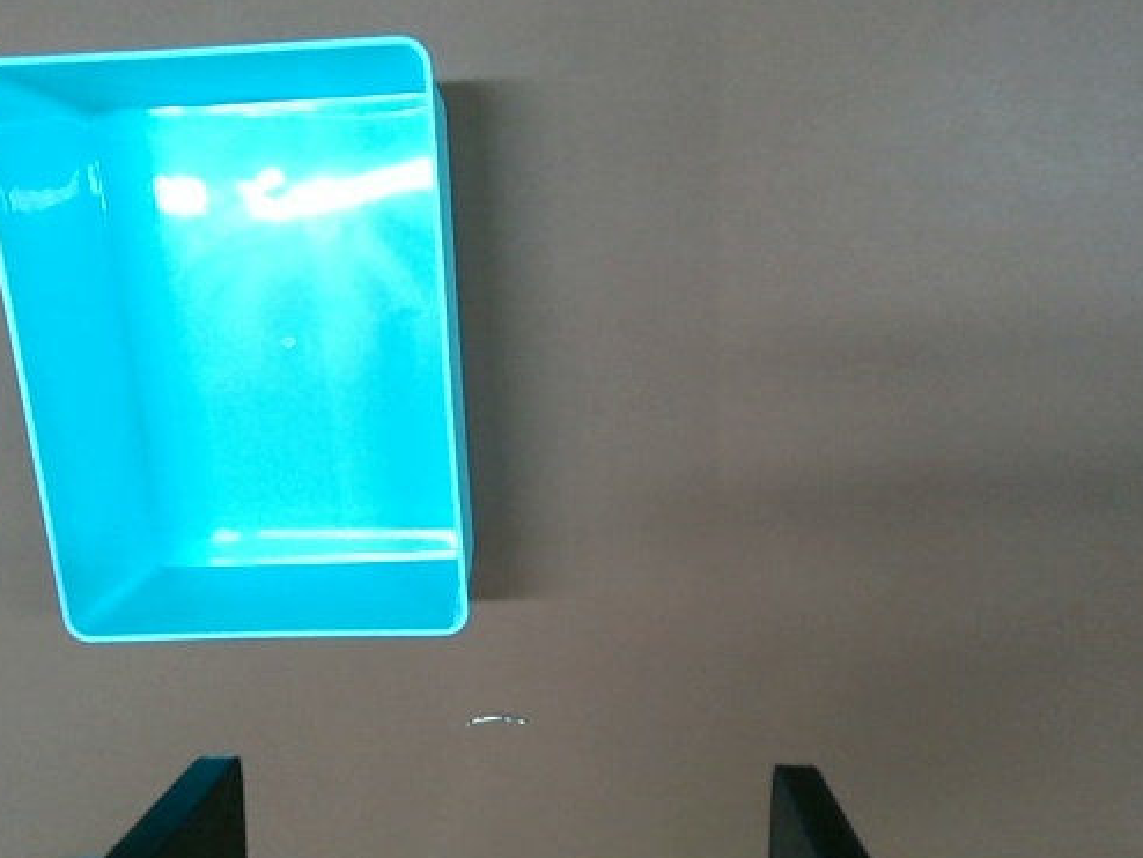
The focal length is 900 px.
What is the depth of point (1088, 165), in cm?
54.3
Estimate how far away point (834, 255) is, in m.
0.560
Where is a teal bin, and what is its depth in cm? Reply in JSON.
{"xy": [220, 218], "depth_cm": 56.3}
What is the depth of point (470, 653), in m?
0.633
